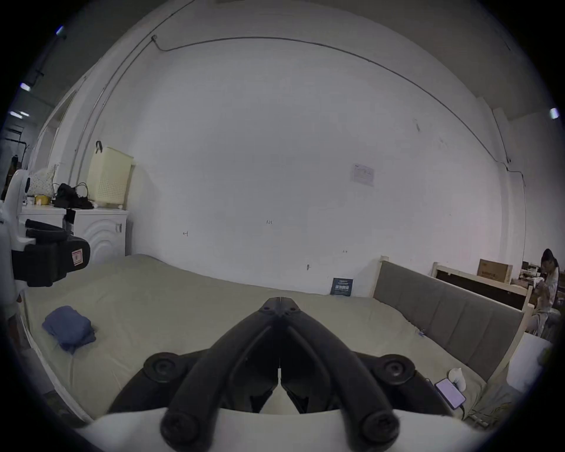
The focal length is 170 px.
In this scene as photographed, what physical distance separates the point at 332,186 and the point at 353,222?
0.324 meters

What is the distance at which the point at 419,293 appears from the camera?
684mm

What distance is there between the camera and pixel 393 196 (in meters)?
1.239

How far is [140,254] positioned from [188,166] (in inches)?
33.76

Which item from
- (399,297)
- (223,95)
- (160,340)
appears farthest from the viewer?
(223,95)

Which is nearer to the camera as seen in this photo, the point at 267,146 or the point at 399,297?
the point at 399,297

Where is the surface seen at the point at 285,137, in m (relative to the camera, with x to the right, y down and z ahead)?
(0.024, -0.692, 1.193)

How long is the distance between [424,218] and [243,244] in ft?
5.560

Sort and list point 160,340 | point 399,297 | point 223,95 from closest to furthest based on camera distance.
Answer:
1. point 160,340
2. point 399,297
3. point 223,95

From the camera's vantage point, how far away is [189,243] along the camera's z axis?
117.5 cm

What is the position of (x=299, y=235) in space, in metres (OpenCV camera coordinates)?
(0.125, 0.069, 1.210)

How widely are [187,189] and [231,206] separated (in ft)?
1.361

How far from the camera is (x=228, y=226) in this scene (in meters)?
1.187

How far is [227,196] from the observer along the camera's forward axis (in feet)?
3.888

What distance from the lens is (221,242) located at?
1185mm

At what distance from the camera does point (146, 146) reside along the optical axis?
114.2 cm

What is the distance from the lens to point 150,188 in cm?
115.4

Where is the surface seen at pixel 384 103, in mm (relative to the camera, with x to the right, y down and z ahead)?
(1049, -1266, 1208)

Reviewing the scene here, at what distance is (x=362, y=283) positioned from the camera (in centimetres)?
123.4

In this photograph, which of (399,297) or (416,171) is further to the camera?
(416,171)

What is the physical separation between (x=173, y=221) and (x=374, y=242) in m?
1.640

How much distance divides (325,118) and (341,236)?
998mm
